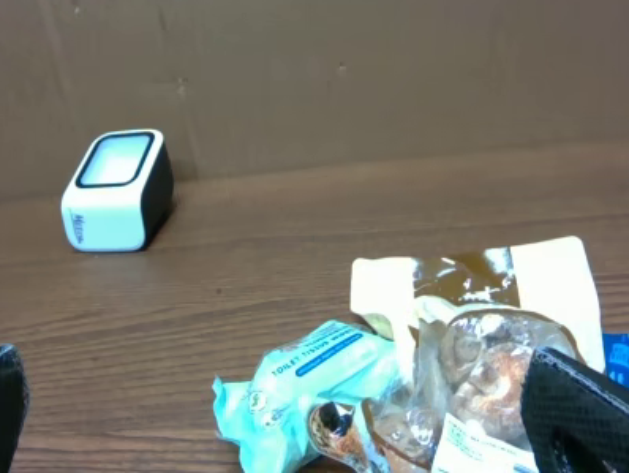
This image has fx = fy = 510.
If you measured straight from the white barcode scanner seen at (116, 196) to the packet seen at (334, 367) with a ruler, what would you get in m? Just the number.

0.298

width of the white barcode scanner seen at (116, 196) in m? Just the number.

0.113

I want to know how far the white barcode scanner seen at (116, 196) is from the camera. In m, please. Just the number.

0.501

